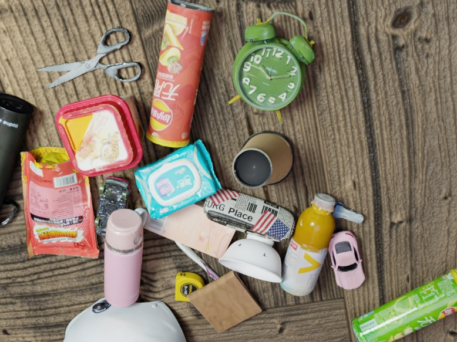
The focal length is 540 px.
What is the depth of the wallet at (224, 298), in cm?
101.6
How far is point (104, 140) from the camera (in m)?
0.80
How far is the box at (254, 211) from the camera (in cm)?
93.9
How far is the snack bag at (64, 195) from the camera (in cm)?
95.3
